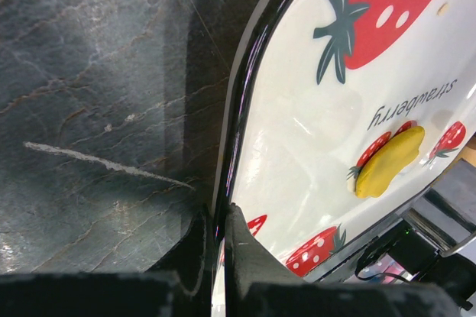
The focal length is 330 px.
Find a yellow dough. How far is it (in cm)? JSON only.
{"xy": [398, 153], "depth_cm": 25.2}
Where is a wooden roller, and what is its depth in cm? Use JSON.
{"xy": [474, 153], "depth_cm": 37.7}
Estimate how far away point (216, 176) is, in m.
0.139
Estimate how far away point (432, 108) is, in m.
0.258
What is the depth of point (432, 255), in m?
0.539
